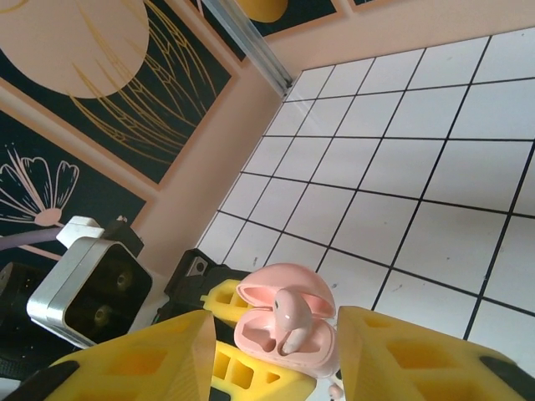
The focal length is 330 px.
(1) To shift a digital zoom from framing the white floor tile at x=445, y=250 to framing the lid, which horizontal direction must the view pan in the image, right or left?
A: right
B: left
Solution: B
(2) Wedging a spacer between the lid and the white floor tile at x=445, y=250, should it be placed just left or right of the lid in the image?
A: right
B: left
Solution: A
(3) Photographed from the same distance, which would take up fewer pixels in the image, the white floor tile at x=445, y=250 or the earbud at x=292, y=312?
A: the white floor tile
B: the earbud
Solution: B
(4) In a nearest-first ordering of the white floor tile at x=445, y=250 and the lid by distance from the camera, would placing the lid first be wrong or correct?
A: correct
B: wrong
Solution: A
